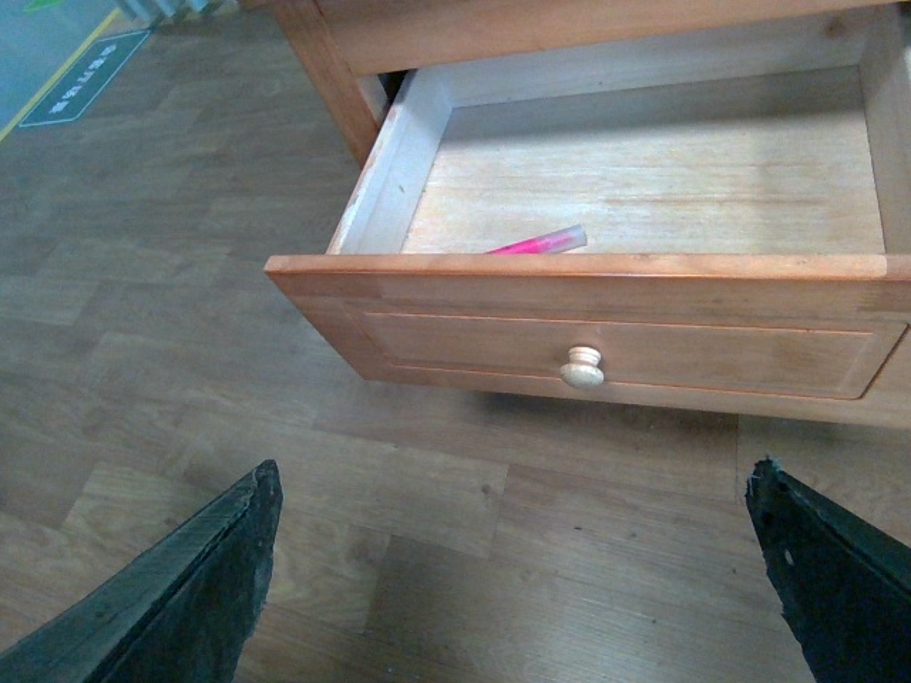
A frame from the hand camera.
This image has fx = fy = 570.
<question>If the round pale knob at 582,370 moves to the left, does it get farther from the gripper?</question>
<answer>nope</answer>
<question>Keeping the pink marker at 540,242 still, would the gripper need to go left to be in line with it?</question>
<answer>nope</answer>
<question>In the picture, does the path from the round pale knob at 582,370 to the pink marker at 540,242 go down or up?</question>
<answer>up</answer>
